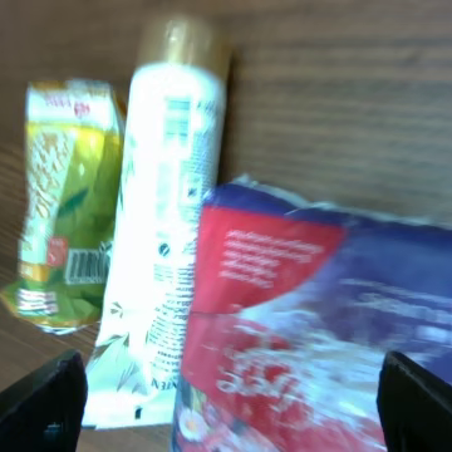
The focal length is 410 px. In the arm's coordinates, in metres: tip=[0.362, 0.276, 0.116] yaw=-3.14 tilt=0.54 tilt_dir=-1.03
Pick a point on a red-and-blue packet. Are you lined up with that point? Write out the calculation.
Red-and-blue packet: pixel (359, 319)
Spot straight below the gripper: (278, 321)
Offset right in the picture ≈ 0.029 m
Offset up in the picture ≈ 0.002 m
Picture right, in the arm's axes = (cos(yaw), sin(yaw)) = (cos(-3.14), sin(-3.14)) = (-1.000, -0.002)
Picture up, in the arm's axes = (-sin(yaw), cos(yaw)) = (0.002, -1.000)
Move = offset right × picture right + offset up × picture up = 0.029 × (-1.000, -0.002) + 0.002 × (0.002, -1.000) = (-0.029, -0.002) m
Goal = tip + move = (0.362, 0.276) + (-0.029, -0.002) = (0.333, 0.274) m
Distance to move = √((-0.029)² + (-0.002)²) = 0.029 m
Lined up (within 0.02 m)? 0.029 ≥ 0.02, so no
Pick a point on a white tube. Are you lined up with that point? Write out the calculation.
White tube: pixel (156, 239)
Spot straight below the gripper: (278, 321)
Offset right in the picture ≈ -0.062 m
Offset up in the picture ≈ 0.030 m
Picture right, in the arm's axes = (cos(yaw), sin(yaw)) = (cos(-3.14), sin(-3.14)) = (-1.000, -0.002)
Picture up, in the arm's axes = (-sin(yaw), cos(yaw)) = (0.002, -1.000)
Move = offset right × picture right + offset up × picture up = -0.062 × (-1.000, -0.002) + 0.030 × (0.002, -1.000) = (0.062, -0.030) m
Goal = tip + move = (0.362, 0.276) + (0.062, -0.030) = (0.424, 0.246) m
Distance to move = √(0.062² + (-0.030)²) = 0.069 m
Lined up (within 0.02 m)? 0.069 ≥ 0.02, so no
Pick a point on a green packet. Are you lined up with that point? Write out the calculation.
Green packet: pixel (70, 215)
Spot straight below the gripper: (278, 321)
Offset right in the picture ≈ -0.112 m
Offset up in the picture ≈ 0.042 m
Picture right, in the arm's axes = (cos(yaw), sin(yaw)) = (cos(-3.14), sin(-3.14)) = (-1.000, -0.002)
Picture up, in the arm's axes = (-sin(yaw), cos(yaw)) = (0.002, -1.000)
Move = offset right × picture right + offset up × picture up = -0.112 × (-1.000, -0.002) + 0.042 × (0.002, -1.000) = (0.112, -0.042) m
Goal = tip + move = (0.362, 0.276) + (0.112, -0.042) = (0.474, 0.234) m
Distance to move = √(0.112² + (-0.042)²) = 0.120 m
Lined up (within 0.02 m)? 0.120 ≥ 0.02, so no
